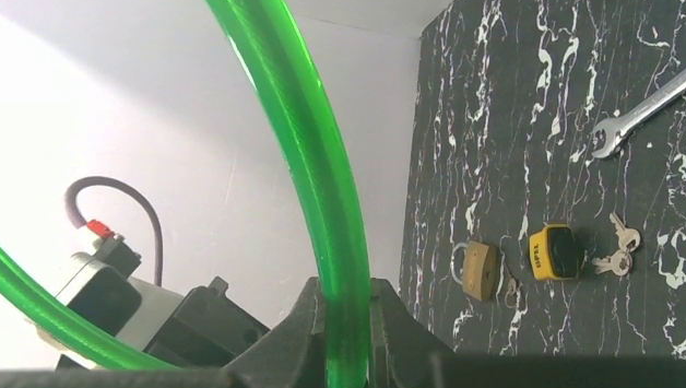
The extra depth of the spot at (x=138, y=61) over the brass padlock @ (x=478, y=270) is 11.6 inches.
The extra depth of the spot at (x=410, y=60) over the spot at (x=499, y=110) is 14.5 inches.
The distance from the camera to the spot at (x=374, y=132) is 36.6 inches.
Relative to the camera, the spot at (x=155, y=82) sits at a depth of 33.5 inches.
